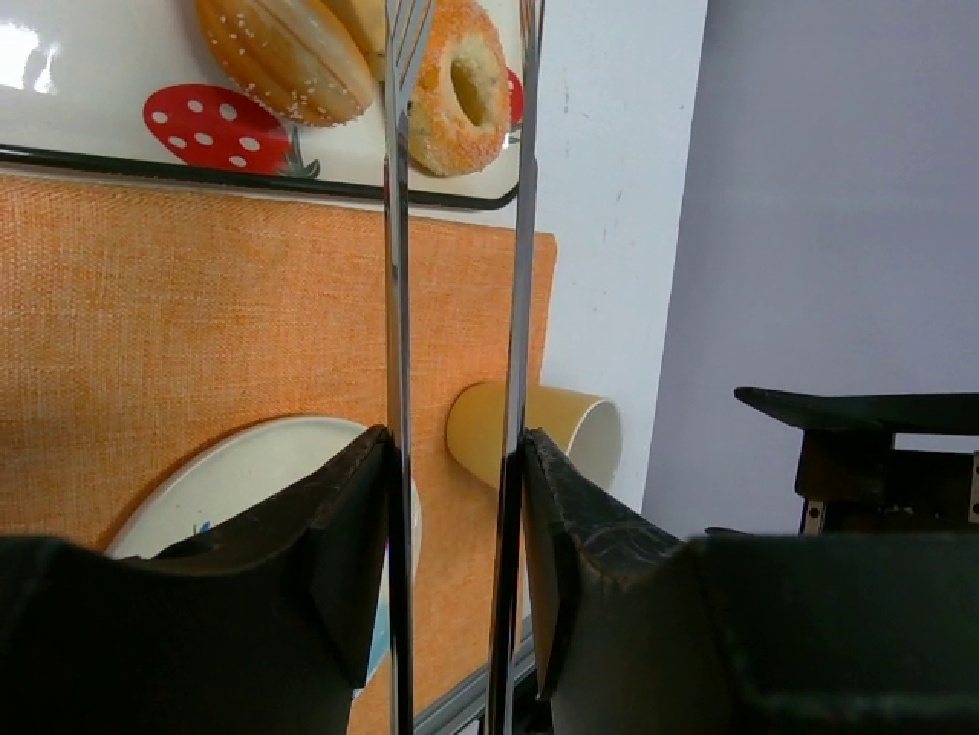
sideways move to the cup = Right 6.5 cm.
sideways move to the plate at pixel (83,65) = Left 14.0 cm.
fingertip plane to the plate at pixel (83,65) = 14.2 cm.
forward reach from the gripper tips to the cup = 12.4 cm.
